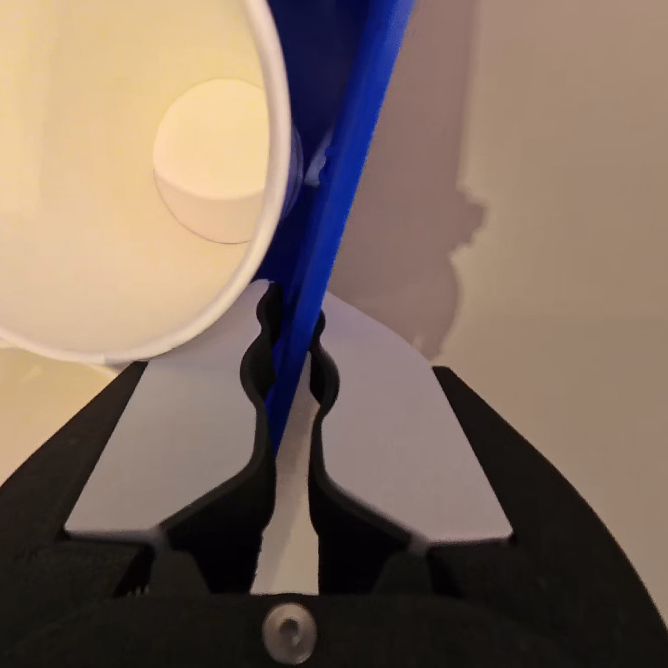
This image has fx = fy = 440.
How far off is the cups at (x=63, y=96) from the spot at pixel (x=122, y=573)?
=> 4.5 inches
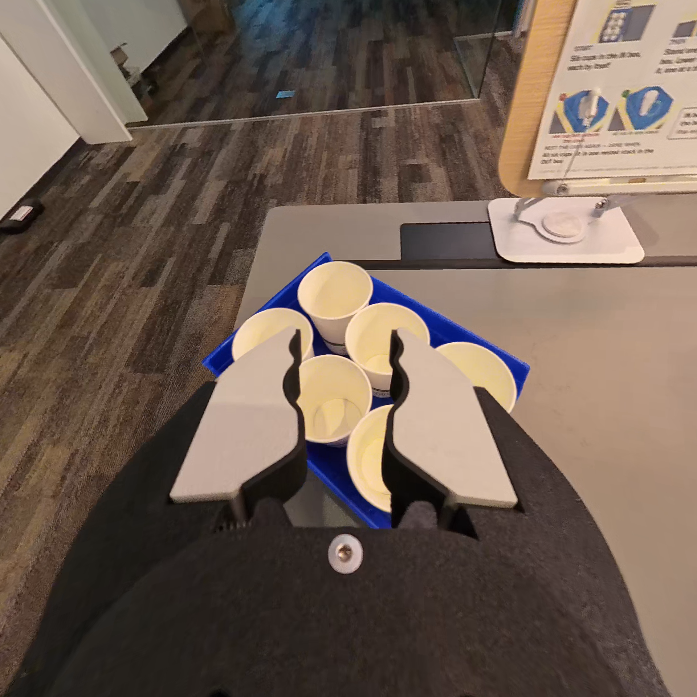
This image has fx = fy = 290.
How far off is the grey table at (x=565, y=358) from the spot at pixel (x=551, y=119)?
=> 11.4 inches
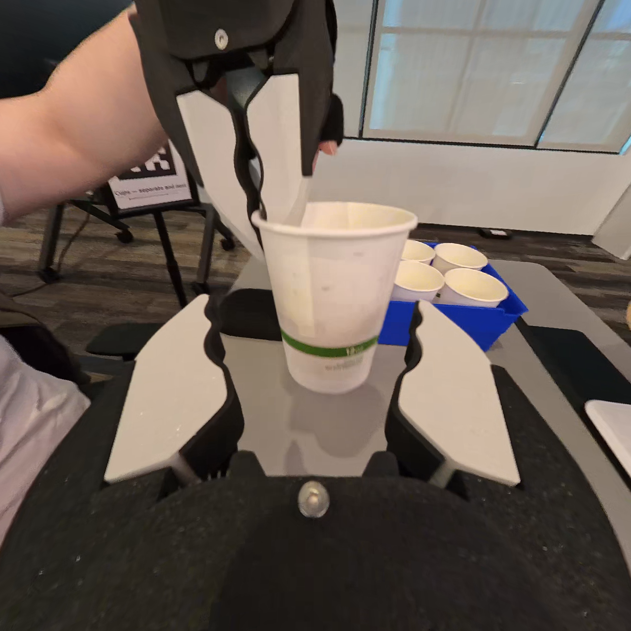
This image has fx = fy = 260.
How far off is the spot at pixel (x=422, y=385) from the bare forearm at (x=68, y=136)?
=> 15.4 inches
